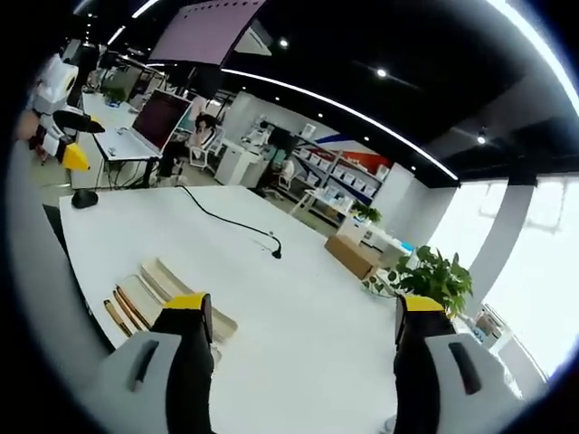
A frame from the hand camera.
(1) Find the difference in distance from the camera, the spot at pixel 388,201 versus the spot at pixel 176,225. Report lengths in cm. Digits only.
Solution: 490.6
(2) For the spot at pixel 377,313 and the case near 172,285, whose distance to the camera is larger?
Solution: spot at pixel 377,313
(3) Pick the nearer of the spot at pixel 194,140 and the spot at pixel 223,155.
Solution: spot at pixel 194,140
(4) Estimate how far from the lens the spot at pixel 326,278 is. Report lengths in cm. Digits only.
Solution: 72.1
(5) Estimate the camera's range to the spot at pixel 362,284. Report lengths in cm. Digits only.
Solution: 82.9
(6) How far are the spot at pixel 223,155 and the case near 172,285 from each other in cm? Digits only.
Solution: 393.2
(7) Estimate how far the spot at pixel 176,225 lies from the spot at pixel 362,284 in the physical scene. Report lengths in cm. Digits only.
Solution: 81.1
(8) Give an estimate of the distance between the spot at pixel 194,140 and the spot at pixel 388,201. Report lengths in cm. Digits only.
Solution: 530.8
